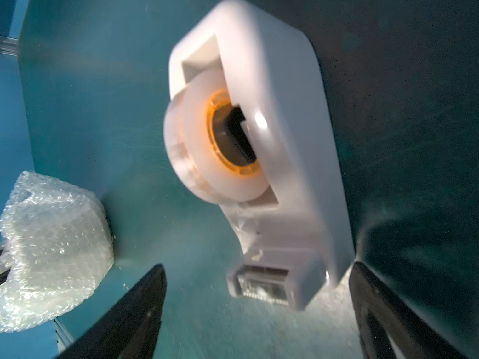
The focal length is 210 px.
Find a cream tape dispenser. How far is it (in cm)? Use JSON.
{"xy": [277, 138], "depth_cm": 7.2}
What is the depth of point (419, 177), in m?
0.085
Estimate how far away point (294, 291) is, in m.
0.074
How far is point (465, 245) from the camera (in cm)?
7.9
